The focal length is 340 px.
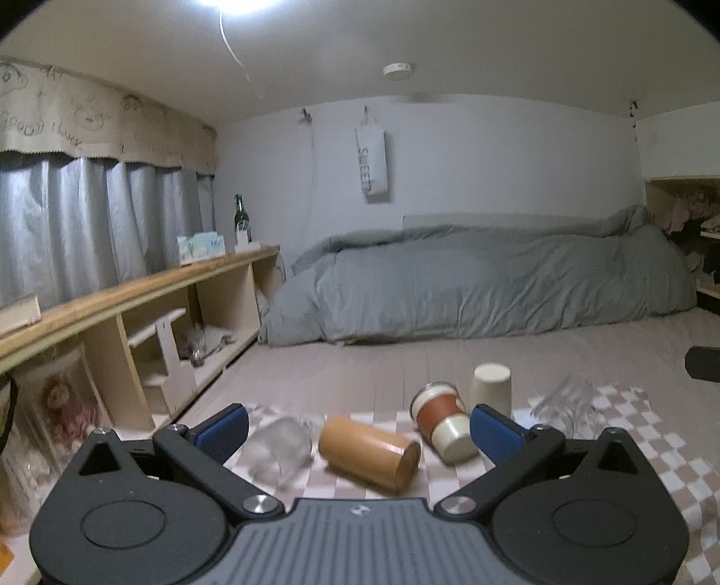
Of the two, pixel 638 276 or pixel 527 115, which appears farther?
pixel 527 115

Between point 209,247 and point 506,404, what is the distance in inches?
40.06

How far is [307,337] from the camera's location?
3.631 feet

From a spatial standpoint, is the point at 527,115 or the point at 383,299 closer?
the point at 383,299

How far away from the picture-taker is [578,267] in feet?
3.659

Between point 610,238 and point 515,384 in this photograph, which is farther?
point 610,238

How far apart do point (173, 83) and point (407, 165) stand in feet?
3.324

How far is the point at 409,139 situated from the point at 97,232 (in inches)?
49.33

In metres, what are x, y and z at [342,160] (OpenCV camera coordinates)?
(-0.073, -0.732, 1.338)

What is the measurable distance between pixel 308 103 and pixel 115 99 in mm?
850

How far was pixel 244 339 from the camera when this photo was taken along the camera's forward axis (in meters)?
1.107

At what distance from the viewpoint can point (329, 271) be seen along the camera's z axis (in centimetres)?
117.5

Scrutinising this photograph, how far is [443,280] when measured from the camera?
1126 mm

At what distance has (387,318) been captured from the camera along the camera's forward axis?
1.081 m

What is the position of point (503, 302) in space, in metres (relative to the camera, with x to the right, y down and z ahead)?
(0.493, -0.089, 1.075)

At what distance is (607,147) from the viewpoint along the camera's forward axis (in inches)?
46.44

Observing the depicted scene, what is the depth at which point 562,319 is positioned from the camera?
1045 millimetres

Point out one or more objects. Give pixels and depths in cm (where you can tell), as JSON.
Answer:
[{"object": "grey duvet", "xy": [473, 279], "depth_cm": 111.6}, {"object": "checkered cloth", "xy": [639, 432], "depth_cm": 37.7}, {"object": "ribbed glass cup", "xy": [279, 448]}, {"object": "brown-banded cup", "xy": [441, 421], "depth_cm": 43.7}, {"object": "cream cup", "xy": [492, 392], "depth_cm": 43.9}, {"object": "wooden cup", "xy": [367, 452], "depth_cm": 39.0}]
